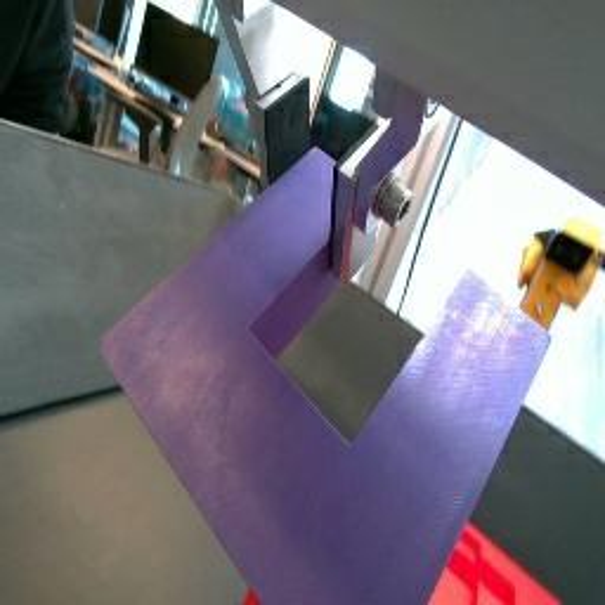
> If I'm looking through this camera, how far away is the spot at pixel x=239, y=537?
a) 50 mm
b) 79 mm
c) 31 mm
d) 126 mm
d)
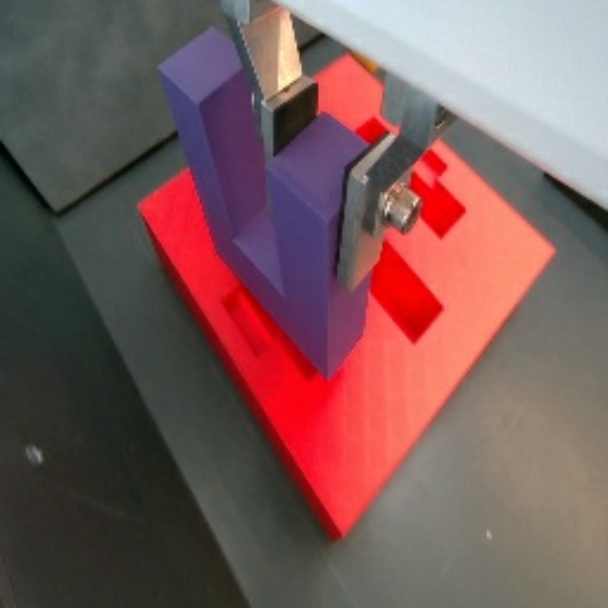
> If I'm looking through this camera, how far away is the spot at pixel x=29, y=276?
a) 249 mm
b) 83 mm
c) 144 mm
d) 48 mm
a)
